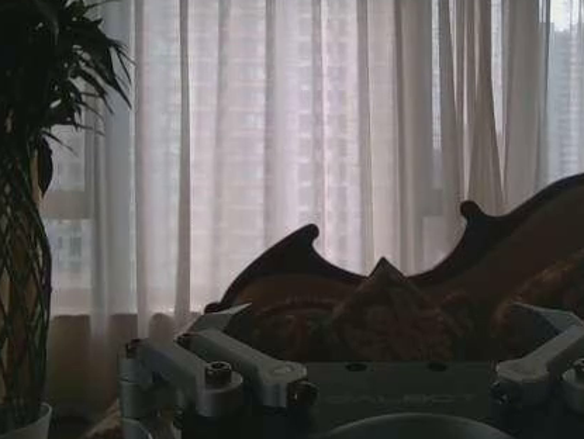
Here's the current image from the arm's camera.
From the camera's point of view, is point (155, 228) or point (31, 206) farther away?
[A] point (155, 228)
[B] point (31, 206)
A
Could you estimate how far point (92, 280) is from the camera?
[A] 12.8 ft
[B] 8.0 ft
B
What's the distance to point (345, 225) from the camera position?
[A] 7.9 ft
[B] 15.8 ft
A
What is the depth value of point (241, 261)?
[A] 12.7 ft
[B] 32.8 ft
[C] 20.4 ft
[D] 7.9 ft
D
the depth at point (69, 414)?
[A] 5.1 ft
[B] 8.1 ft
B
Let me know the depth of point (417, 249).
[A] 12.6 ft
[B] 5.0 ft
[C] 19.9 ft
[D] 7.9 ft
D
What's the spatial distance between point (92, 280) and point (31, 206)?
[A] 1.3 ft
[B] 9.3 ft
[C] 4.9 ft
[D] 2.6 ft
D
